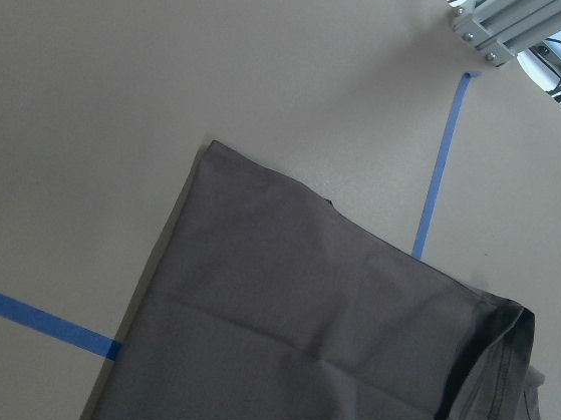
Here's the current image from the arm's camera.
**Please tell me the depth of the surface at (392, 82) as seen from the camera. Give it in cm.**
40.5 cm

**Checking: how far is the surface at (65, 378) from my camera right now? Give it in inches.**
9.7 in

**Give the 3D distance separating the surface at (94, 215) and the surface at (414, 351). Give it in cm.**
25.3 cm

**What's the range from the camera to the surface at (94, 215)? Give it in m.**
0.271 m

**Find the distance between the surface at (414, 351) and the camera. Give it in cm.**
36.1 cm

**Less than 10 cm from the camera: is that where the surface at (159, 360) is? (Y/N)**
N

